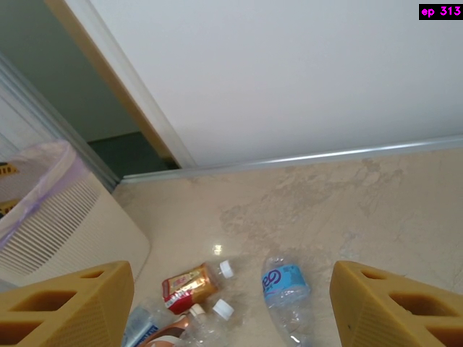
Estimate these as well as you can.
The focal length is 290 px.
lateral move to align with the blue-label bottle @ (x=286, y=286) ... Right by 8.2 cm
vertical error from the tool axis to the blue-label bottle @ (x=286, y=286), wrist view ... Down by 27.9 cm
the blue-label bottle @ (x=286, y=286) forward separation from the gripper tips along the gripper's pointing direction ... 24.1 cm
